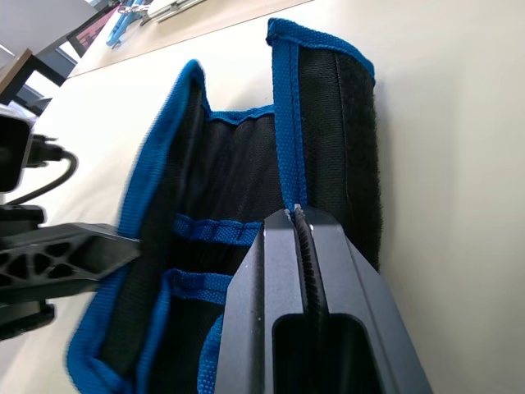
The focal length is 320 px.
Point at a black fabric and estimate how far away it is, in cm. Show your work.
Position in the image: (336, 85)
Opposite edges: (305, 160), (376, 155)
Apparent size = √((376 - 305)² + (160 - 155)²) = 71 px
Physical size ≈ 2.6 cm
Depth = focal length × physical size / apparent size = 320 × 2.6 / 71 = 11.7 cm
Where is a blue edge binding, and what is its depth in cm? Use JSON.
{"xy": [92, 377], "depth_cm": 11.1}
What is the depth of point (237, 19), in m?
0.283
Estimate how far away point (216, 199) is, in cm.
15.9
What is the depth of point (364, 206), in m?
0.111
